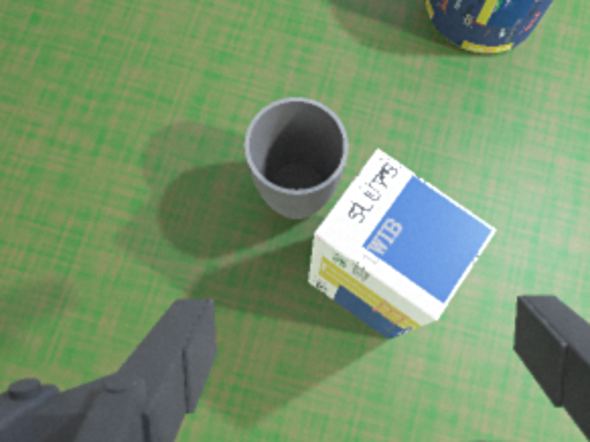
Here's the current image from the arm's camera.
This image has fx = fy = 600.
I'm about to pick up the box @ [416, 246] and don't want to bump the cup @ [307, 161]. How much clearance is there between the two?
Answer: 0.013 meters
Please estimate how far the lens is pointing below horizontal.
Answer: 75°
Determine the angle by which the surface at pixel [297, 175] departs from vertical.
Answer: 88°
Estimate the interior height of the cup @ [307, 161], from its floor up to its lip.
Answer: 0.068 meters
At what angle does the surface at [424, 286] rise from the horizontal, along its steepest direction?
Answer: 0°
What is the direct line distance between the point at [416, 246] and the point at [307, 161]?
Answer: 0.139 meters
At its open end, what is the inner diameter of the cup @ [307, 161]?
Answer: 0.044 meters
